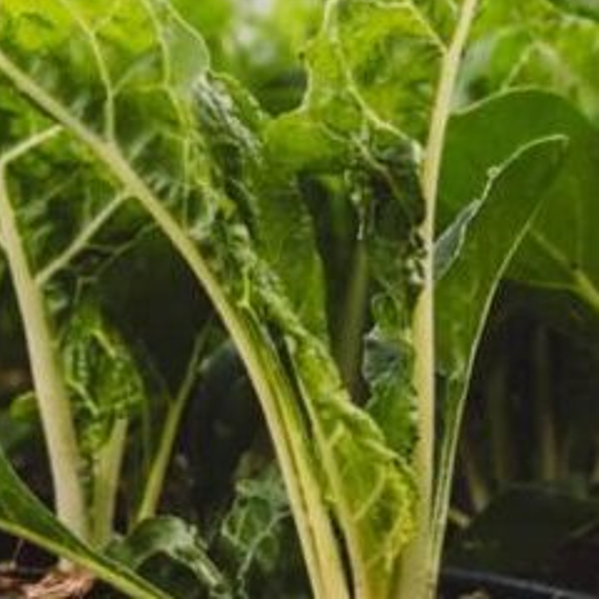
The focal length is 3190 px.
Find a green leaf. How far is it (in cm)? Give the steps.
Position in the image: (477, 278)
Edge pixels: (433, 517), (522, 148)
Apparent size = √((522 − 433)² + (517 − 148)²) = 380 px
True size ≈ 10.8 cm
Depth = focal length × true size / apparent size = 3190 × 10.8 / 380 = 90.7 cm
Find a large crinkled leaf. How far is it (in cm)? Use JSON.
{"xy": [31, 43], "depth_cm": 92.4}
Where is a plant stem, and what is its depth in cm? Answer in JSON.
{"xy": [31, 320], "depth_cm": 97.3}
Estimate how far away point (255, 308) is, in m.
0.904
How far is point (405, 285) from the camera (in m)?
0.903
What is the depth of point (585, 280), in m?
0.979
